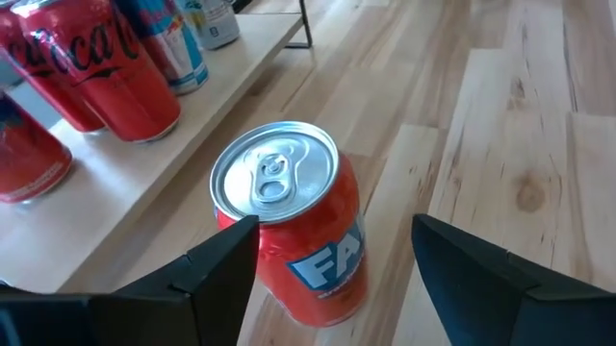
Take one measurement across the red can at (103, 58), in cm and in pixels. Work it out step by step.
True size ≈ 6.3 cm
Edges: (69, 86), (133, 34)
Size in pixels = √((133 - 69)² + (86 - 34)²) = 82 px
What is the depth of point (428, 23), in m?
0.42
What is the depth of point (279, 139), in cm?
13.6
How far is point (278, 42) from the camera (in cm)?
37.6
